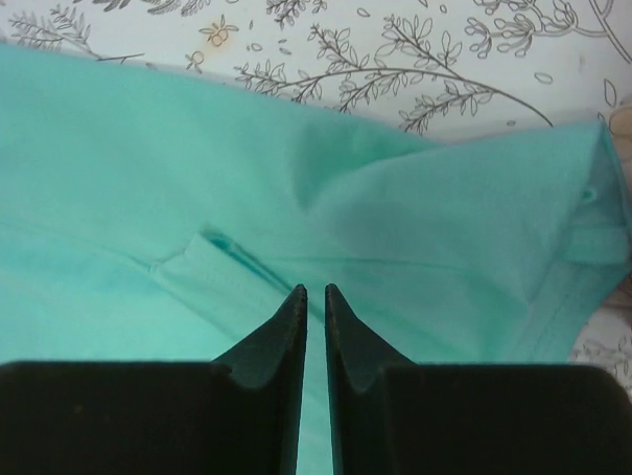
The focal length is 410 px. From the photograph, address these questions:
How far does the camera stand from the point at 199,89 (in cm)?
19.8

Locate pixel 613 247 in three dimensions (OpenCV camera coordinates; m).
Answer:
(0.118, 0.004, 0.160)

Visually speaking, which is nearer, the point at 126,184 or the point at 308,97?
the point at 308,97

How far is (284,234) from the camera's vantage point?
20.1 centimetres

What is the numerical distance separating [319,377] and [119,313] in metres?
0.128

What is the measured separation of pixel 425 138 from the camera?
0.175 metres

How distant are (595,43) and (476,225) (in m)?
0.079

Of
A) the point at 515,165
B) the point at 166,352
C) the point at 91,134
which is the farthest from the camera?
the point at 166,352

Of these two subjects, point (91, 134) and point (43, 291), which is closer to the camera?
point (91, 134)

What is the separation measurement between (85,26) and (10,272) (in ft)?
0.541

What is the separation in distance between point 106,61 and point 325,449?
0.239 meters

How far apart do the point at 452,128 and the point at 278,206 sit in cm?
8.5

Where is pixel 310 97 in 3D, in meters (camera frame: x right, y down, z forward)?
(-0.002, -0.063, 0.185)

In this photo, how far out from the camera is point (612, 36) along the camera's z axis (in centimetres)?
14.8

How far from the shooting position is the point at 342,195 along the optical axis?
0.183m

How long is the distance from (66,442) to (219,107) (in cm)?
18.5

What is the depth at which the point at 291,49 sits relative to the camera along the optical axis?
0.182 metres

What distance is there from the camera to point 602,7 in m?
0.147

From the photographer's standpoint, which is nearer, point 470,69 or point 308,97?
point 470,69

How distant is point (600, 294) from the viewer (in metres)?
0.169

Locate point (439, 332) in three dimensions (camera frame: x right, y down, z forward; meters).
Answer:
(0.058, 0.045, 0.193)

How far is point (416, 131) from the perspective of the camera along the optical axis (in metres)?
0.176

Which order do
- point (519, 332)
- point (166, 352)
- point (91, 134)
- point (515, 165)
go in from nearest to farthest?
point (515, 165) → point (519, 332) → point (91, 134) → point (166, 352)
